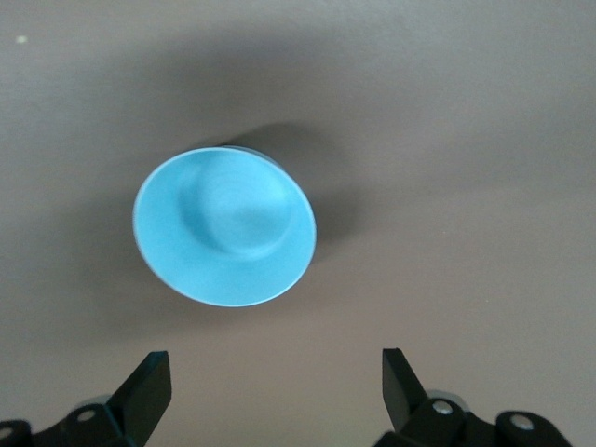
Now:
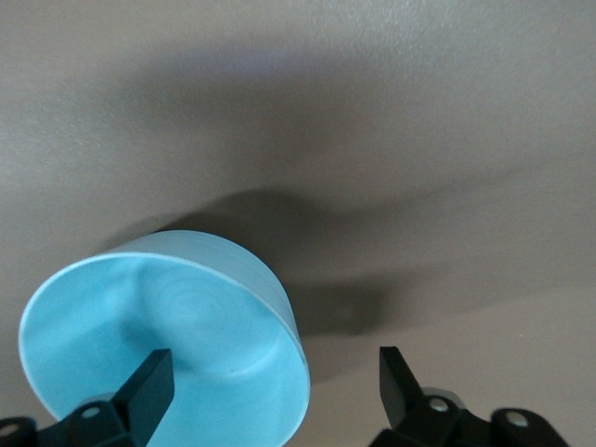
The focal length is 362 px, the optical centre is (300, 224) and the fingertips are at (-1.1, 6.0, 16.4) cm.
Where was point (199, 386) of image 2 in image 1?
[230, 263]
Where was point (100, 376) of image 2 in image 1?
[171, 246]
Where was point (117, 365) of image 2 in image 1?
[180, 241]
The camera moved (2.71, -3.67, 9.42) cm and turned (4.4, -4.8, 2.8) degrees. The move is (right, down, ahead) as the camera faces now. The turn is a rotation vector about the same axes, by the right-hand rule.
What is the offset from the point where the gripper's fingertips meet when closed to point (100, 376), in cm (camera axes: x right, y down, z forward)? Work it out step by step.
Match in image 1: (171, 246)
Lens distortion: small
Without the rotation = (171, 246) rotated by (-4.4, 4.8, -2.8) degrees = (205, 279)
Parallax in x = 205 - 100 = 105 px
Pixels from centre = 205 - 300 = -95 px
Depth = (focal length * move right - pixels from centre * move ahead) / parallax = (362 * 2.71 - (-95) * 9.42) / 105 = (981.02 - (-894.9)) / 105 = 1875.92 / 105 = 17.9 cm
Right of the camera = (x - centre x) * depth / focal length = (100 - 300) * 17.9 / 362 = -9.9 cm
Down from the camera = (y - centre y) * depth / focal length = (376 - 224) * 17.9 / 362 = 7.5 cm
From the fingertips = (right, down, depth) - fingertips = (-9.9, 7.5, 17.9) - (-1.1, 6.0, 16.4) = (-8.8, 1.5, 1.5) cm
Is that point where the fingertips would close? no
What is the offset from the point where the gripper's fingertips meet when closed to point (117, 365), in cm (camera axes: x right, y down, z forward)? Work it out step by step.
Match in image 1: (180, 241)
Lens distortion: small
Without the rotation = (180, 241) rotated by (-4.4, 4.8, -2.8) degrees = (214, 273)
Parallax in x = 214 - 117 = 97 px
Pixels from centre = 214 - 300 = -86 px
Depth = (focal length * move right - pixels from centre * move ahead) / parallax = (362 * 2.71 - (-86) * 9.42) / 97 = (981.02 - (-810.12)) / 97 = 1791.14 / 97 = 18.5 cm
Right of the camera = (x - centre x) * depth / focal length = (117 - 300) * 18.5 / 362 = -9.4 cm
Down from the camera = (y - centre y) * depth / focal length = (365 - 224) * 18.5 / 362 = 7.2 cm
From the fingertips = (right, down, depth) - fingertips = (-9.4, 7.2, 18.5) - (-1.1, 6.0, 16.4) = (-8.3, 1.2, 2.1) cm
Is that point where the fingertips would close? no
